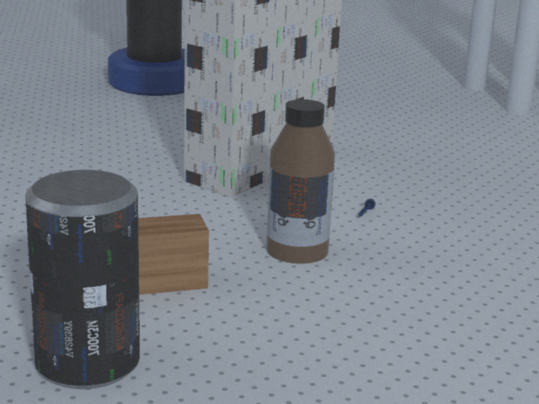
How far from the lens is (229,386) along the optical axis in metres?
0.629

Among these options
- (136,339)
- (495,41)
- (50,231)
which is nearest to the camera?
(50,231)

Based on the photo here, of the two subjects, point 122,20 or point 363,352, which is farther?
point 122,20

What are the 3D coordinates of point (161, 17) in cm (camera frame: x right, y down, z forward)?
(-12.7, -21.7, 118.6)

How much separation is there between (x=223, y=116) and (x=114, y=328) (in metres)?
0.326

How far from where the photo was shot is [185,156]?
36.82 inches

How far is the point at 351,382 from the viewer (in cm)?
63.9

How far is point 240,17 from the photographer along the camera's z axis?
85.8 cm

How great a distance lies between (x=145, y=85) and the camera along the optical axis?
1.191 metres

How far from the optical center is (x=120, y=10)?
1.632m

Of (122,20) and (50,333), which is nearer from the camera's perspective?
(50,333)

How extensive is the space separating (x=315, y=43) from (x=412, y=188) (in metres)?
0.165

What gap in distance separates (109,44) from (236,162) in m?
0.583

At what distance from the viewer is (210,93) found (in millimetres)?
894

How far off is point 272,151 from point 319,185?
1.76 inches

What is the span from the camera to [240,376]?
64.0cm

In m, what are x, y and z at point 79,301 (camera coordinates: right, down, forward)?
(-0.111, 0.058, 0.593)
